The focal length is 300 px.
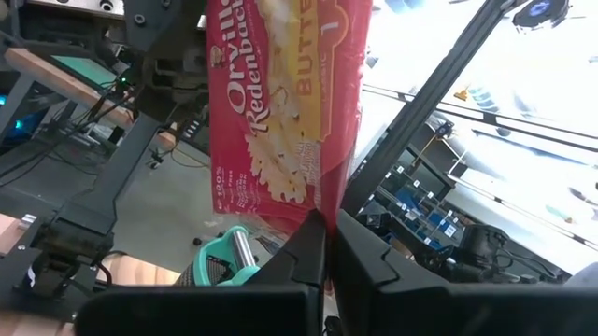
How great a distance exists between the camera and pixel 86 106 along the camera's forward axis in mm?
1463

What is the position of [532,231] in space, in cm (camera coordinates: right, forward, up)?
(296.0, 383.8, -77.1)

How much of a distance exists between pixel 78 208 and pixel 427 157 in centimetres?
436.0

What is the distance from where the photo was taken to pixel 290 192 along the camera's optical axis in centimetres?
11.3

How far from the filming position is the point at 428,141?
4.24 m

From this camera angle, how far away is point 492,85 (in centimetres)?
329.6

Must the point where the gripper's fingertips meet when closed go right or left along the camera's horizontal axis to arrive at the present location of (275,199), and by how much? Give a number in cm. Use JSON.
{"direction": "left", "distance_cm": 2.0}

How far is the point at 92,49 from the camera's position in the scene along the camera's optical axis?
0.19m

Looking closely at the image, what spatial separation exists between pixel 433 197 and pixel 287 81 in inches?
174.41

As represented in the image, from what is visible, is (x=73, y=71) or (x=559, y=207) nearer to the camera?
(x=73, y=71)

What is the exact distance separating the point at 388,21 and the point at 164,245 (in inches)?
142.07

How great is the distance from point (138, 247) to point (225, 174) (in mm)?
2019

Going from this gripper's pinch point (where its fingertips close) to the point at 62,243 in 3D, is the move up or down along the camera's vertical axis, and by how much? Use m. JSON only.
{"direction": "down", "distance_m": 0.078}

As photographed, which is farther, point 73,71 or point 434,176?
point 434,176

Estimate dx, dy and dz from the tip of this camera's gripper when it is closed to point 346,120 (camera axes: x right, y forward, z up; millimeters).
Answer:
(3, -20, 34)

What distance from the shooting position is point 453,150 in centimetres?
418.4

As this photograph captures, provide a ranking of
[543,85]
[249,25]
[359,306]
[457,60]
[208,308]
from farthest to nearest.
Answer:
[543,85]
[457,60]
[249,25]
[359,306]
[208,308]

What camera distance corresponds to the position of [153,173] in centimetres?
286.4

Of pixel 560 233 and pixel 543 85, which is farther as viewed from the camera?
pixel 560 233

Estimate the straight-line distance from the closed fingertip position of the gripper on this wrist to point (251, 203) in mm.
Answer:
34

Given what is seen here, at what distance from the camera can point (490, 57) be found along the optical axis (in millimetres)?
3101

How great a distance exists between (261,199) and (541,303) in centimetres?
9.7

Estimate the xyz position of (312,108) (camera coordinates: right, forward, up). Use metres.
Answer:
(0.004, 0.096, 0.020)

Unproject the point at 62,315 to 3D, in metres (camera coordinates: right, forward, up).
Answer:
(-0.344, 0.431, -0.208)

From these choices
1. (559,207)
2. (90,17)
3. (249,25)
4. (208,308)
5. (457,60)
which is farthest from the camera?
(559,207)

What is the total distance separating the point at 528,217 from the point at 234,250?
459.1 centimetres

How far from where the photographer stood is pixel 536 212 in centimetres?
381.7
